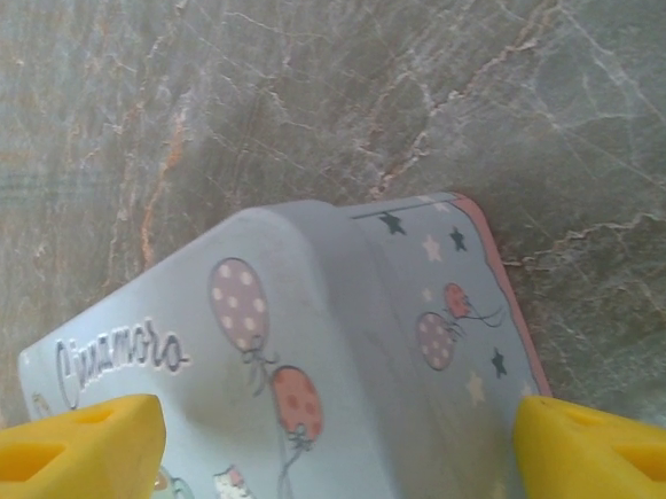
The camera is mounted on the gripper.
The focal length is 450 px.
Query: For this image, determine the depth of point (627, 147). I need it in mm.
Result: about 102 millimeters
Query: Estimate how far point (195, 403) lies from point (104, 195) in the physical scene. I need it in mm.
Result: about 217 millimeters
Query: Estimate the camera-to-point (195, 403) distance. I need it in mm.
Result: about 93 millimeters
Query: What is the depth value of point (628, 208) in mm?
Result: about 104 millimeters
